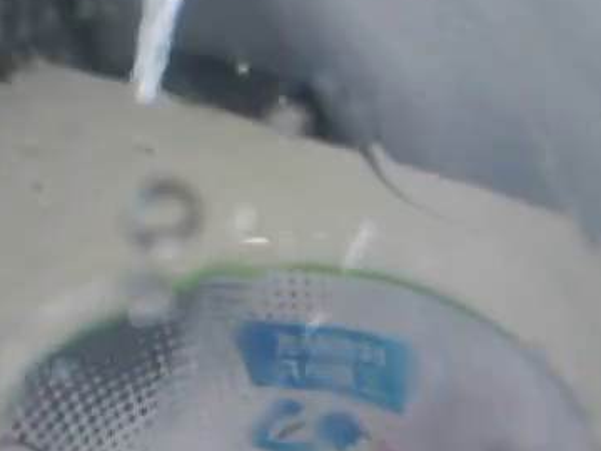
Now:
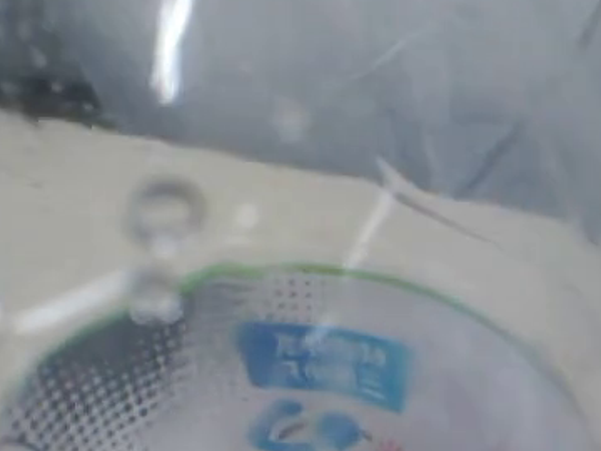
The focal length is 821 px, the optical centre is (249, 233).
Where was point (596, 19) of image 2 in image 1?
out of view
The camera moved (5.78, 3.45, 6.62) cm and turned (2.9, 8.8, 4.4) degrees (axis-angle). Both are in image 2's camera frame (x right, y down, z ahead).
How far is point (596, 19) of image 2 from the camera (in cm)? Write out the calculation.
In image 1: out of view, so can't triangulate
Depth ≈ 39.0 cm
